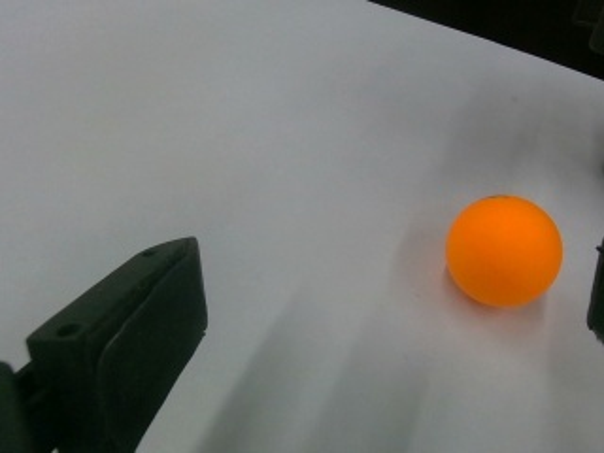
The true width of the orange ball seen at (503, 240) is 3.8 cm.
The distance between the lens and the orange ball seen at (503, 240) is 13.4 cm.
